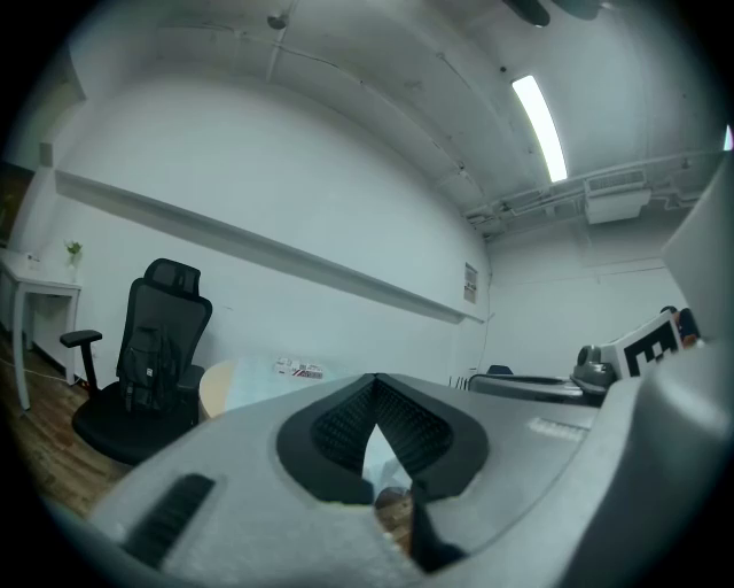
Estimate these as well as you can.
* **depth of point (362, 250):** 1.37 m.
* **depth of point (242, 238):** 1.02 m.
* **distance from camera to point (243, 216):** 0.91 m.
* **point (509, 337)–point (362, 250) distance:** 2.51 m.
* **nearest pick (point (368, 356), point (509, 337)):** Point (368, 356).
